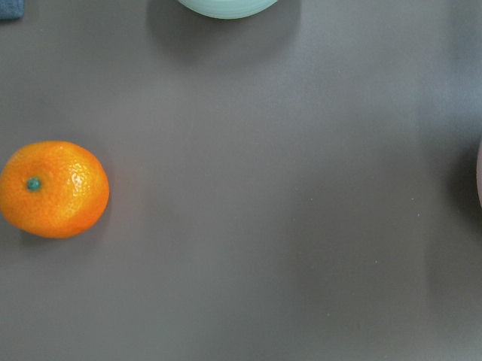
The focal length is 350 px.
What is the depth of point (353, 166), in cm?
28.1
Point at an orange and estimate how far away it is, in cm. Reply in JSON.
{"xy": [54, 184], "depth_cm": 23.2}
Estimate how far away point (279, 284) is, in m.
0.269
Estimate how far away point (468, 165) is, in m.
0.277
